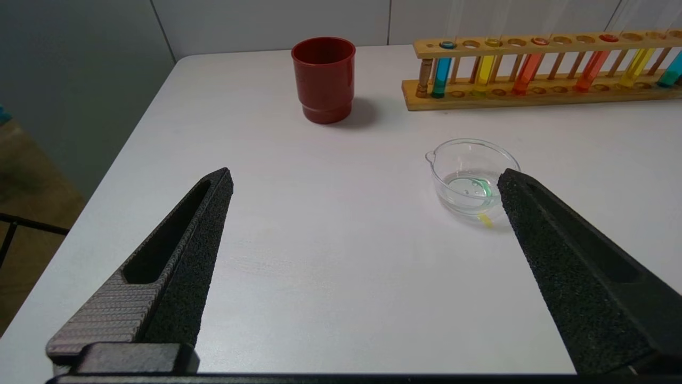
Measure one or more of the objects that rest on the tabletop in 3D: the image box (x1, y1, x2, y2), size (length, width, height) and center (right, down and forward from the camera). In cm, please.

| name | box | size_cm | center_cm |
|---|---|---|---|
| clear glass bowl | [425, 138, 520, 227] | [11.0, 9.3, 2.3] | [14.4, -2.4, 38.6] |

